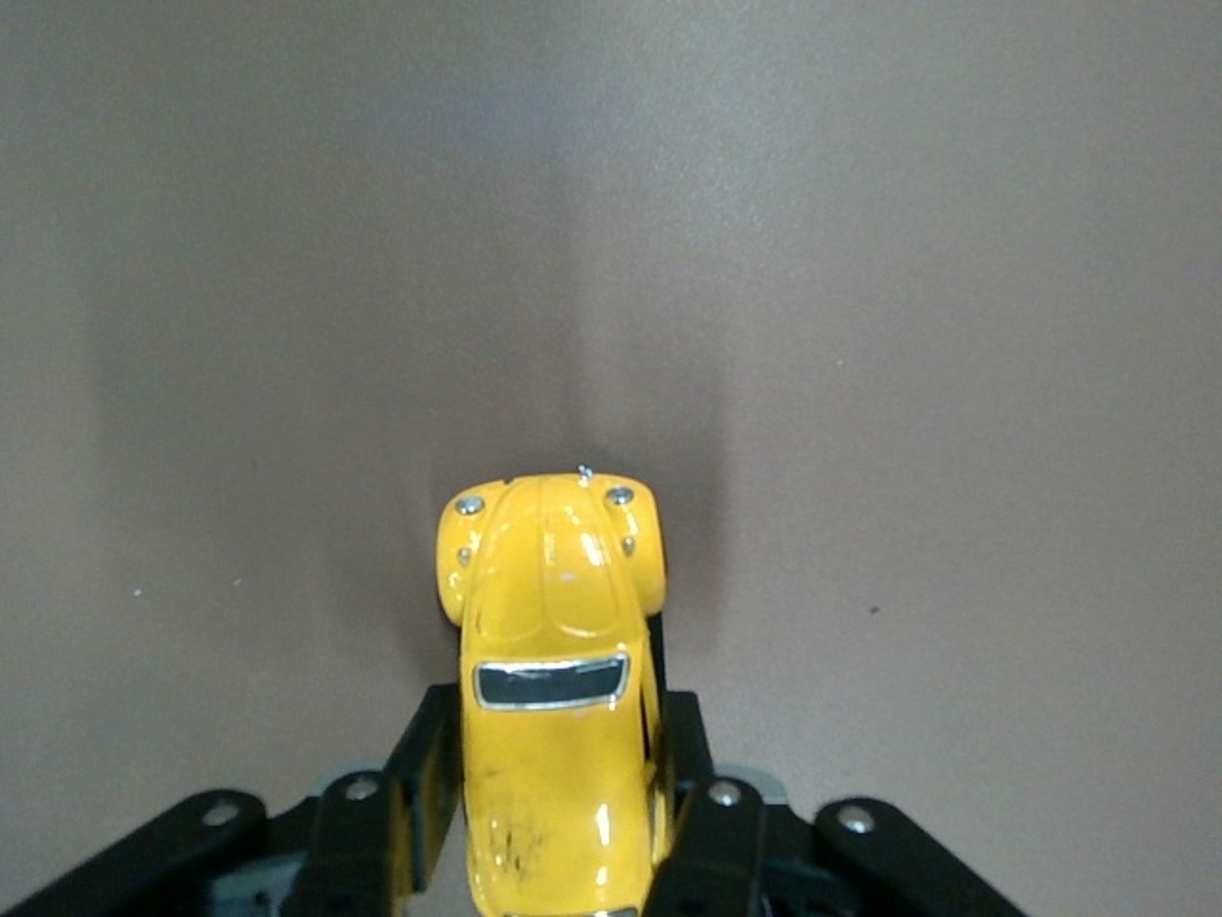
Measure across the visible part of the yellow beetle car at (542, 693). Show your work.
Physical span ≈ 3.8 cm
Edges: (461, 697), (659, 689)
Span in the image = sqrt((659 - 461)^2 + (697 - 689)^2) = 198 px
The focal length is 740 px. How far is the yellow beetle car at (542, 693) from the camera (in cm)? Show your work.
Distance from the camera = focal length * physical span / span in the image = 740 * 3.8 / 198 = 14.2 cm
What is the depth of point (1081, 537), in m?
0.172
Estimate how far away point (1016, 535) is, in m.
0.171
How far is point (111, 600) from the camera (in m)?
0.163
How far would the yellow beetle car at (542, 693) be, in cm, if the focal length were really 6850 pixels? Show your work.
Distance from the camera = focal length * physical span / span in the image = 6850 * 3.8 / 198 = 131.5 cm
